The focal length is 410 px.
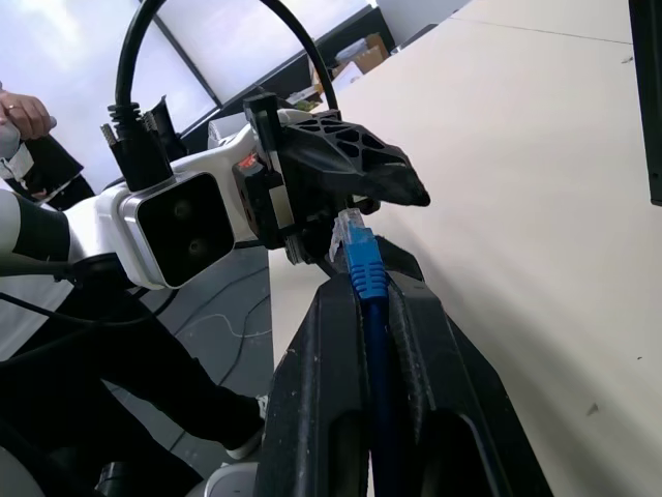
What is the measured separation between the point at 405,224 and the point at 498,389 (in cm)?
27.7

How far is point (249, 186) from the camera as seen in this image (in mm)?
172

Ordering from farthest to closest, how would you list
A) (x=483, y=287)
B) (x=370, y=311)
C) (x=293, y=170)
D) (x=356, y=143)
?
1. (x=483, y=287)
2. (x=293, y=170)
3. (x=356, y=143)
4. (x=370, y=311)

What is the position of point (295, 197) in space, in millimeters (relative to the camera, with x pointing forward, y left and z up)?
(178, 13, 22)

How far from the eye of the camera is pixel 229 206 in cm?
19.3

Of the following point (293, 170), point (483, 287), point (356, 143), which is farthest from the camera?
point (483, 287)

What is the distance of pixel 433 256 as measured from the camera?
0.29m

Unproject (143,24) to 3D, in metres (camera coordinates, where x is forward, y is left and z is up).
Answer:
(0.149, 0.067, 0.082)

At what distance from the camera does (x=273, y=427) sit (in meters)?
0.06

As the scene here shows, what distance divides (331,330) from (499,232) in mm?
237

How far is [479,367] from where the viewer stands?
65 millimetres

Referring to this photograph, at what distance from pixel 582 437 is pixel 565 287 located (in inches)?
3.18

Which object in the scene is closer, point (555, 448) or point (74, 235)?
point (555, 448)

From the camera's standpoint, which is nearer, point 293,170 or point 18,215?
point 293,170

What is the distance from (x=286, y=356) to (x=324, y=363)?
0.45 inches

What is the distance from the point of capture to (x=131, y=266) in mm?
170

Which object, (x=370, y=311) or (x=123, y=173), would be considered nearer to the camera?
(x=370, y=311)

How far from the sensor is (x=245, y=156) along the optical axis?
7.47 inches

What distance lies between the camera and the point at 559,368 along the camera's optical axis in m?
0.19

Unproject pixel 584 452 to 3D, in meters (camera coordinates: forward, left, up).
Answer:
(0.165, -0.105, -0.083)

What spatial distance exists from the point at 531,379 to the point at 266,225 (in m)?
0.15

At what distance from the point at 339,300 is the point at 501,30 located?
56.3 cm

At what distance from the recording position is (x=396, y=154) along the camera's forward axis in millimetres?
125
